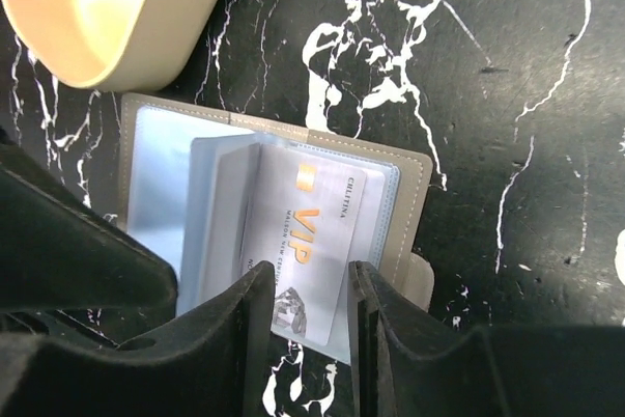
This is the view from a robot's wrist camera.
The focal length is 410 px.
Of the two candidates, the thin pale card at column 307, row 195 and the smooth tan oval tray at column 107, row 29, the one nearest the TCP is the thin pale card.
